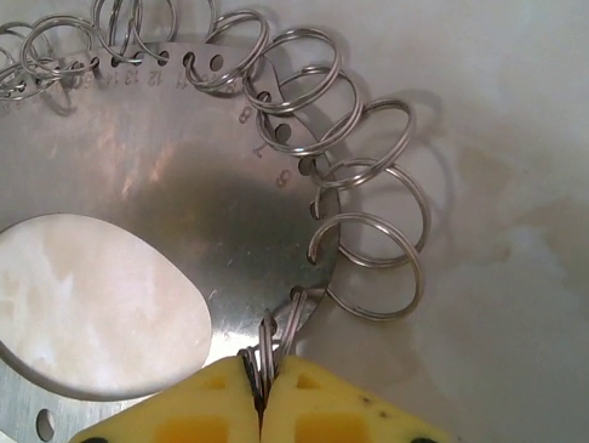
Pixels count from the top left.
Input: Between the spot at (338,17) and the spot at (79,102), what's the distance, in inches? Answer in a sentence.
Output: The distance of the spot at (338,17) from the spot at (79,102) is about 3.2 inches.
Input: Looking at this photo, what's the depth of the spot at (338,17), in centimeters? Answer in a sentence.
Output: The camera sees the spot at (338,17) at a depth of 10.5 centimeters.
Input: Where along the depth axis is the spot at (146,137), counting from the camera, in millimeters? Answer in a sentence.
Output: The camera is separated from the spot at (146,137) by 124 millimeters.
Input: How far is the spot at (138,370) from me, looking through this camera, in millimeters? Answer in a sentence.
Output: From the viewpoint of this photo, the spot at (138,370) is 123 millimeters away.
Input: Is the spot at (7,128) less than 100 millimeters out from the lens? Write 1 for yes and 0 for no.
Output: 0
